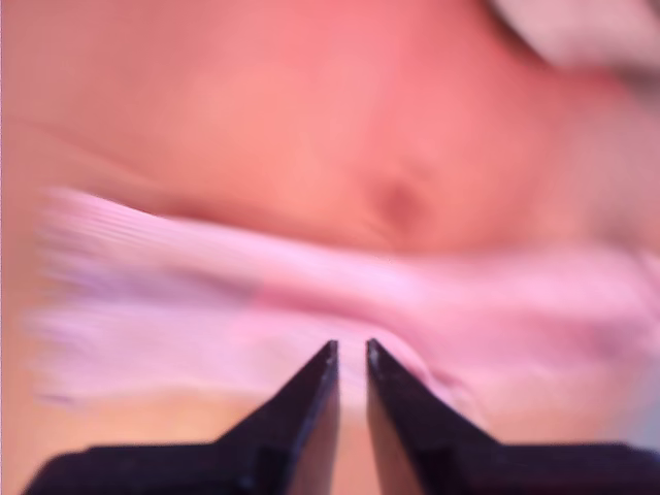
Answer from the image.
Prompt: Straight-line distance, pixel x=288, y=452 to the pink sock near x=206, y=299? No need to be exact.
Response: Straight line: 12 cm.

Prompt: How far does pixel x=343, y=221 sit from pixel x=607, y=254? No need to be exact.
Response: Somewhere around 12 cm.

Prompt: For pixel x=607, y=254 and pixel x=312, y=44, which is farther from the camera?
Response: pixel x=607, y=254

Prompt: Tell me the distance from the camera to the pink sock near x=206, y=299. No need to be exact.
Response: Estimated at 18 cm.

